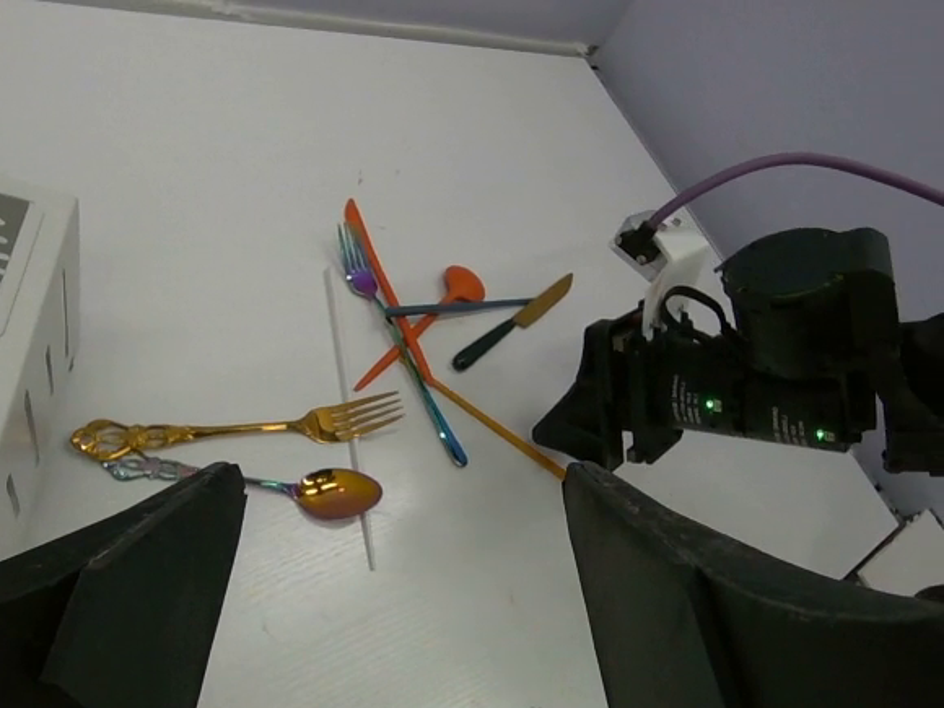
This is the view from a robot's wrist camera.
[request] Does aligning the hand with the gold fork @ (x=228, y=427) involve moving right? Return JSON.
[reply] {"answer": false}
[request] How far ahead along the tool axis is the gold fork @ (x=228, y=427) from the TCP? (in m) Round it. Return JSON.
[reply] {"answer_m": 0.16}
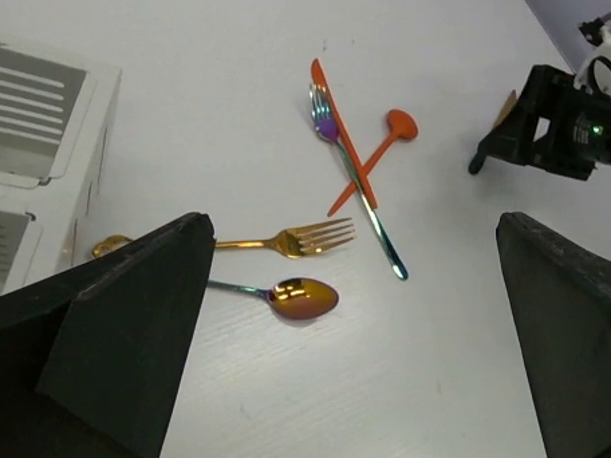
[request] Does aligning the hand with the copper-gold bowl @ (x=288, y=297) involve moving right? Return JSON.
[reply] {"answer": false}
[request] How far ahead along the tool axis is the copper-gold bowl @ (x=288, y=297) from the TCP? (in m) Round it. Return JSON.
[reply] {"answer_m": 0.09}
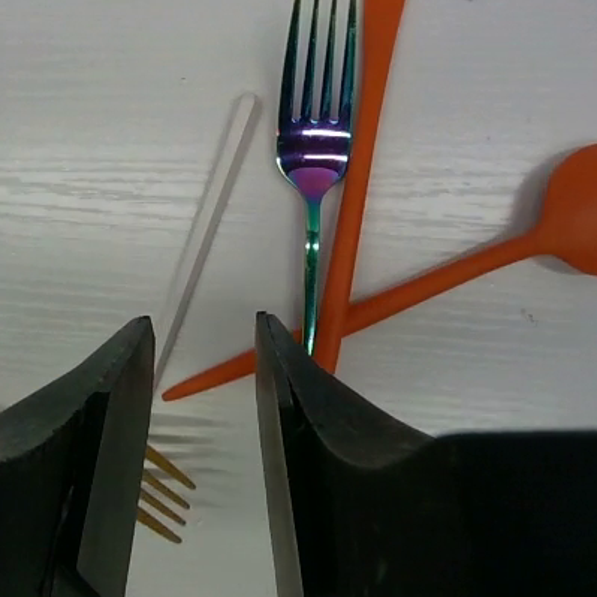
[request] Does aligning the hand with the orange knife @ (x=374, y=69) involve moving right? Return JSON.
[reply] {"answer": true}
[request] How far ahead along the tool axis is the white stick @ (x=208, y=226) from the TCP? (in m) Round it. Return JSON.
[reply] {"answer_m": 0.05}
